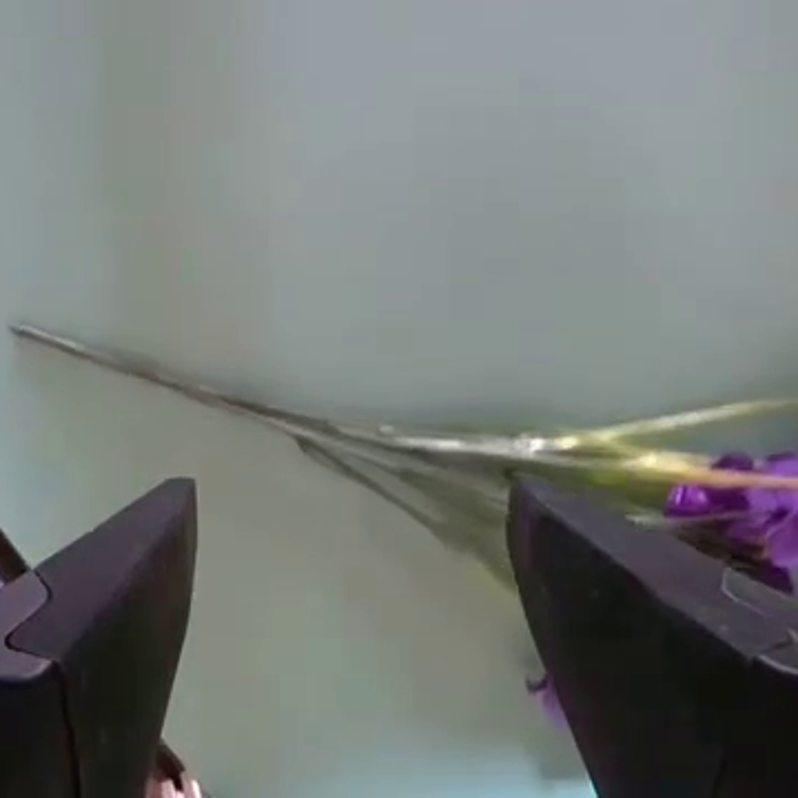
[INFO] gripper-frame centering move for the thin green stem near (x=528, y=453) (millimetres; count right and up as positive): (71, -58)
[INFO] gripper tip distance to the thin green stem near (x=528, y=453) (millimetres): 170
